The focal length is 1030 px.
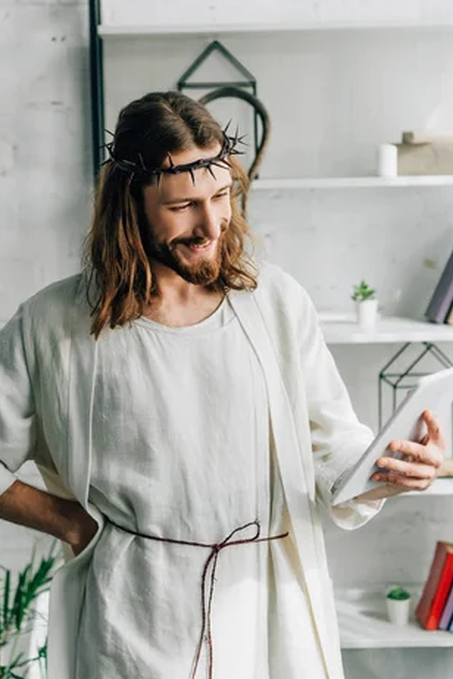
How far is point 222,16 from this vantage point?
7.38 feet

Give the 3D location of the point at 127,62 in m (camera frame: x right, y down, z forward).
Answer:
(-0.22, -0.62, 2.26)

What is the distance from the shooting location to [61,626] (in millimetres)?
1390

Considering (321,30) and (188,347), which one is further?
(321,30)

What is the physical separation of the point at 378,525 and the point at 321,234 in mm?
707

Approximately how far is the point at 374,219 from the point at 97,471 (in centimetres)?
123

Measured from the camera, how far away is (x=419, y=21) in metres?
2.12

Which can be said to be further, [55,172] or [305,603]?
[55,172]

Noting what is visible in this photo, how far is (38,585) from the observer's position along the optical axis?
2120 mm

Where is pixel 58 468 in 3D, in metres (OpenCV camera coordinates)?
(-0.23, 0.17, 1.38)

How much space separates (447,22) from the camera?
6.96 feet

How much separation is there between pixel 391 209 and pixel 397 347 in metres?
0.32

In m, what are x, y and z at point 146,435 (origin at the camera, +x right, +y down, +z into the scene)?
(-0.10, 0.12, 1.33)

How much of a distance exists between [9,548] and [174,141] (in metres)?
1.41

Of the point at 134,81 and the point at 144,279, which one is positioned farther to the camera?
the point at 134,81

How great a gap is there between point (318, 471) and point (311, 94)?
3.79ft

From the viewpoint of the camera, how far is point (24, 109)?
2271mm

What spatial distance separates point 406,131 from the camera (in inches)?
90.7

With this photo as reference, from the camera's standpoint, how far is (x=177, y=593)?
4.35 feet

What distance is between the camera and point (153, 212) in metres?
1.32

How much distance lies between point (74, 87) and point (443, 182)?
0.83 meters
